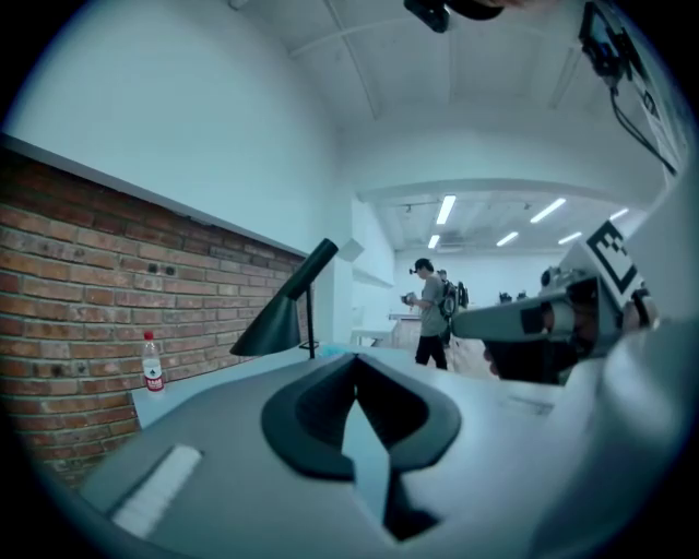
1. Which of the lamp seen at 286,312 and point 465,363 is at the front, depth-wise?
The lamp seen at 286,312.
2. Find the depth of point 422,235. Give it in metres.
Approx. 4.88 meters.
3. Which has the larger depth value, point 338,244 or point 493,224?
Point 493,224.
